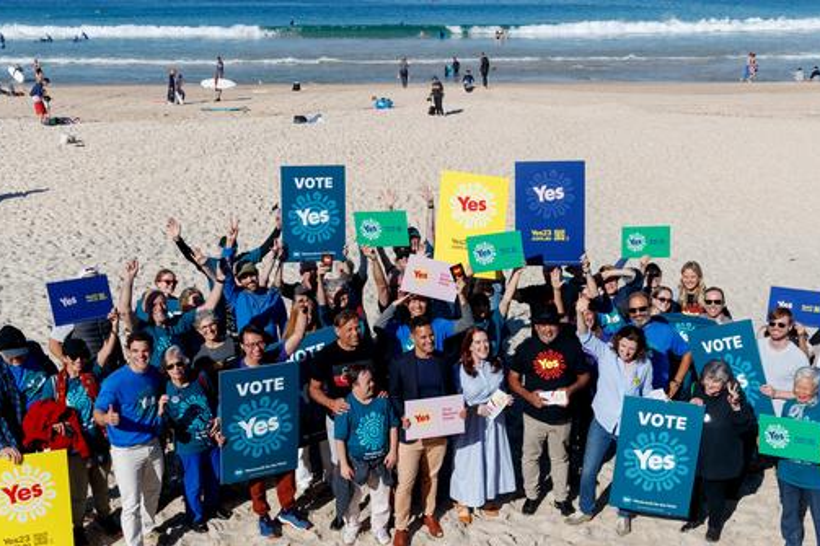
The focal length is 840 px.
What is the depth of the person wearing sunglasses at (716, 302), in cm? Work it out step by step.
Edge pixels: (718, 287), (718, 323)
Actual size: about 36.5 cm
Apparent size = 323 - 287 = 36 px
Depth = focal length * actual size / apparent size = 840 * 36.5 / 36 = 851.7 cm
